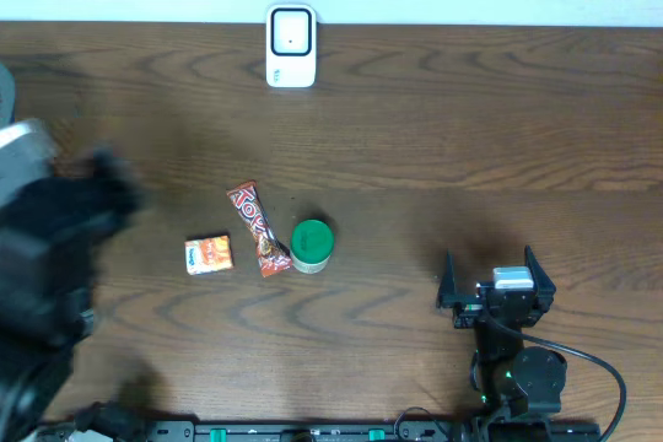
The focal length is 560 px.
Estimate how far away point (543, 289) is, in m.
0.69
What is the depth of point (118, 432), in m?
0.68
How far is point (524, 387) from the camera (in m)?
0.59
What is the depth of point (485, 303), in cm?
69.5
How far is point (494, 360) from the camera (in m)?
0.68
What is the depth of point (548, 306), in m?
0.72
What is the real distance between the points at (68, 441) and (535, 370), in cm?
52.4
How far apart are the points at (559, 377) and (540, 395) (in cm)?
3.0
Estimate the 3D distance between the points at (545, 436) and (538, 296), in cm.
16.8
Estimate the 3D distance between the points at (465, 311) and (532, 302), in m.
0.11
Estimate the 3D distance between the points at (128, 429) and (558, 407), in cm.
48.9
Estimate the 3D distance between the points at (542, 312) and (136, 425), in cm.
51.8
